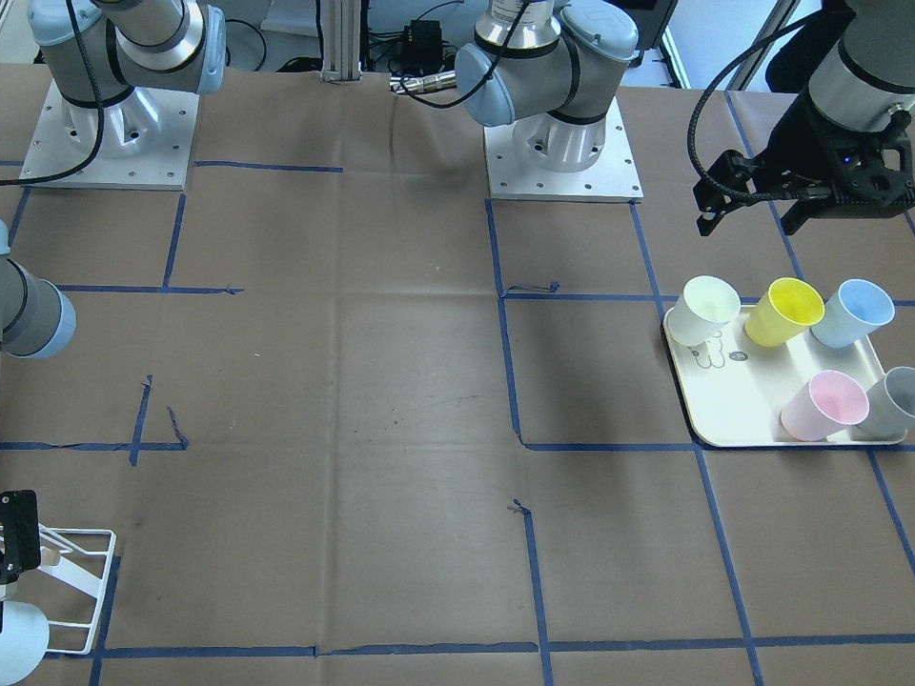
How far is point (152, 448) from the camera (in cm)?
84.0
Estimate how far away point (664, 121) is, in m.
1.196
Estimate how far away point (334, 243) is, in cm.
101.8
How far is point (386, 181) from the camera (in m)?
1.085
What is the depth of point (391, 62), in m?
2.256
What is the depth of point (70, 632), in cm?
72.9
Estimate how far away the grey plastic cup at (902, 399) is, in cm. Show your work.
Edges: (902, 368), (902, 430)
Actual size: about 8.3 cm
Apparent size = 430 - 368 = 62 px
Focal length: about 660 px
Depth = focal length * actual size / apparent size = 660 * 8.3 / 62 = 88.4 cm
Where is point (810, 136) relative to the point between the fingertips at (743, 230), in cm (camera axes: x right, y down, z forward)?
-2.5, -5.0, -14.8
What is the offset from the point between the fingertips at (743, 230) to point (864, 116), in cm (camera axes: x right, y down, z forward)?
-0.6, -5.4, -18.3
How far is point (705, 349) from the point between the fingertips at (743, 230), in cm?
29.9
